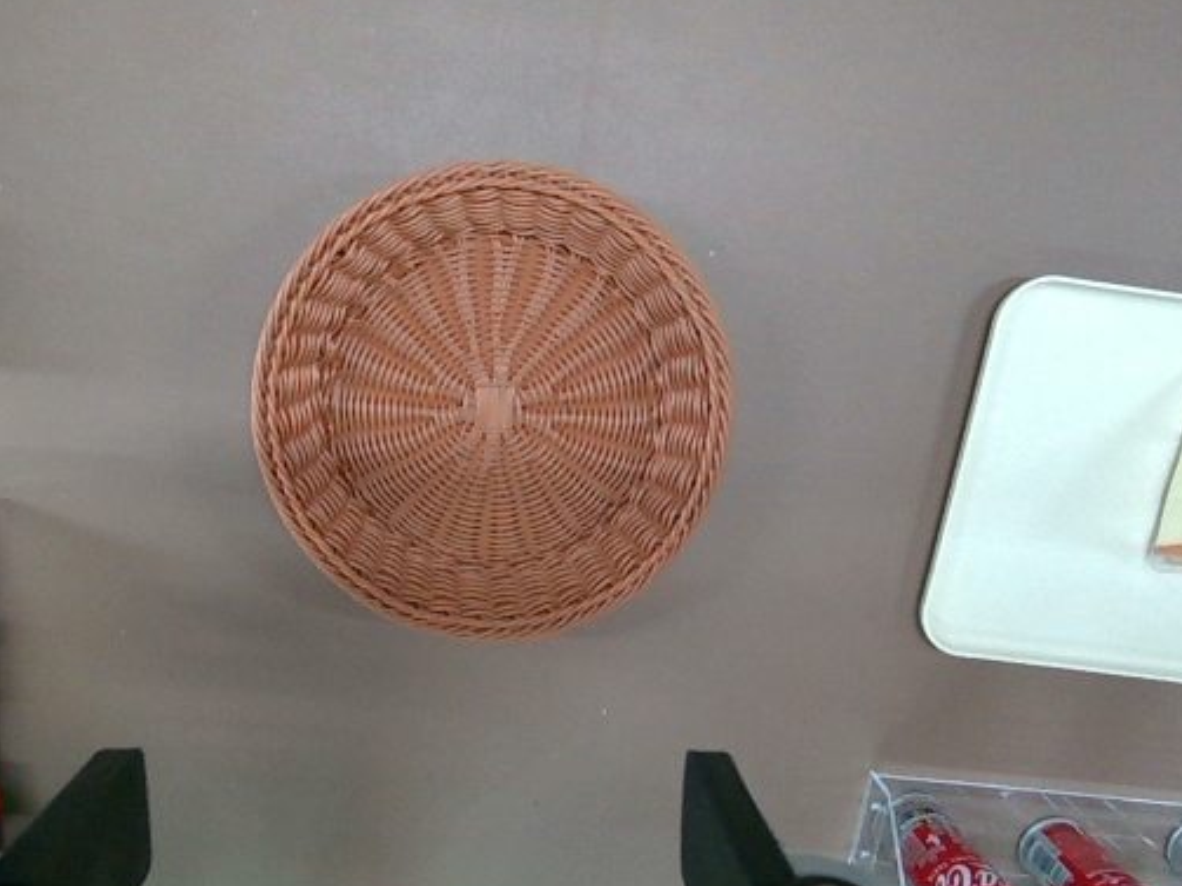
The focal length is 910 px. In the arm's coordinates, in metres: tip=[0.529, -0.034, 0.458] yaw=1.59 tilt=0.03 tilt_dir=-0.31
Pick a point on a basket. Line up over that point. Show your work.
Basket: pixel (494, 398)
Where the gripper would land: (475, 419)
Gap right in the picture ~ 0.013 m
Gap up in the picture ~ 0.014 m
Picture right, in the arm's axes = (cos(yaw), sin(yaw)) = (cos(1.59), sin(1.59)) = (-0.019, 1.000)
Picture up, in the arm's axes = (-sin(yaw), cos(yaw)) = (-1.000, -0.019)
Move = gap right * picture right + gap up * picture up = 0.013 * (-0.019, 1.000) + 0.014 * (-1.000, -0.019) = (-0.014, 0.013) m
Goal = tip + move = (0.529, -0.034) + (-0.014, 0.013) = (0.515, -0.021) m
Distance to move = sqrt((-0.014)**2 + 0.013**2) = 0.019 m
Lined up before the move (within 0.02 m)? 0.019 < 0.02, so yes
